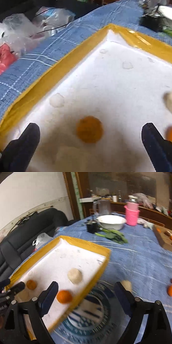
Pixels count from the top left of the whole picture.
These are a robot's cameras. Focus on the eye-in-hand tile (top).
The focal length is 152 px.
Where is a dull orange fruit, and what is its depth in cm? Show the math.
Pixel: (89, 129)
Endpoints: (76, 129), (103, 129)
Span in pixels = 103 − 76 = 27 px
True span ≈ 3.1 cm
Distance from the camera = focal length × true span / span in pixels = 152 × 3.1 / 27 = 17.5 cm
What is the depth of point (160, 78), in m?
0.26
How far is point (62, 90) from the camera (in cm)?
22.2
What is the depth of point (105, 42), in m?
0.31
